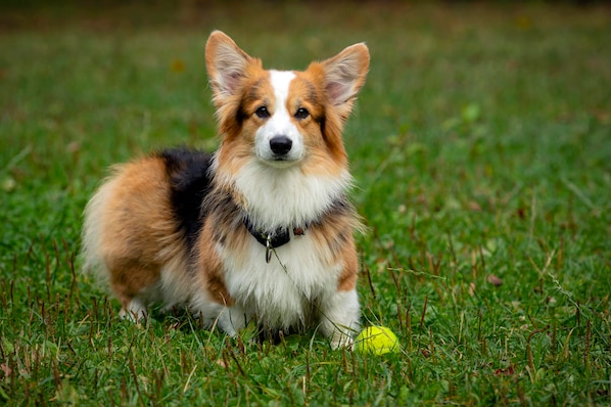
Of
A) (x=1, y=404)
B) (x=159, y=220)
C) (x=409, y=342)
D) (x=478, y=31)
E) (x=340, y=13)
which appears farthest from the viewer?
(x=340, y=13)

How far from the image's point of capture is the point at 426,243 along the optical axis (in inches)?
188

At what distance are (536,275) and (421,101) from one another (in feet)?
16.3

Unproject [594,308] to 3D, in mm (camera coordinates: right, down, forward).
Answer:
(1570, 570, 3802)

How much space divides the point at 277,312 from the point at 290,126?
0.96 m

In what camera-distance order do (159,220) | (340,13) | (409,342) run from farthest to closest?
(340,13) → (159,220) → (409,342)

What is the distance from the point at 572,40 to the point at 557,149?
22.2 feet

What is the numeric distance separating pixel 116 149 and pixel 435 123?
355 centimetres

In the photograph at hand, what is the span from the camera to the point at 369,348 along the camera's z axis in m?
3.39

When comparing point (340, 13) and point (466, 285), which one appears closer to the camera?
point (466, 285)

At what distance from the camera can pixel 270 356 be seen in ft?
10.9

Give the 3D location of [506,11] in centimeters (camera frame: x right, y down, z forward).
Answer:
(495, -472, 1722)

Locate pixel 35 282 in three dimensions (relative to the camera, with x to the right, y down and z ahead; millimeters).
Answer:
(-1627, 477, 4232)

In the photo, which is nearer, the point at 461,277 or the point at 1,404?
the point at 1,404

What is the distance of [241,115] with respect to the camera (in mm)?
3646

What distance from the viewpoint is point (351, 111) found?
12.8ft

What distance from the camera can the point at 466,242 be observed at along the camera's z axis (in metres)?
4.91

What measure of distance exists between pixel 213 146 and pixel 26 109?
10.1ft

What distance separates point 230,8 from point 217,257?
650 inches

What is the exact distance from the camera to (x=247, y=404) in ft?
9.43

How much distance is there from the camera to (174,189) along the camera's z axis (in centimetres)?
413

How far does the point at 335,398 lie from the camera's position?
116 inches

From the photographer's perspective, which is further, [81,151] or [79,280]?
[81,151]
